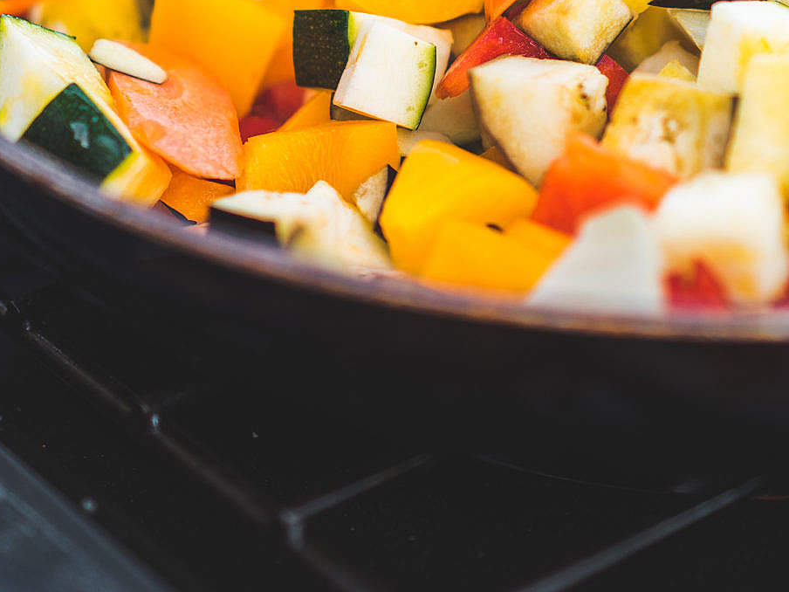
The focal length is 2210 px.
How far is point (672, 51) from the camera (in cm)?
34.8
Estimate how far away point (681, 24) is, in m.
0.343
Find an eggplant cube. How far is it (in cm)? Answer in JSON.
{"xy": [537, 108], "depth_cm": 32.4}
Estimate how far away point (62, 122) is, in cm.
32.0
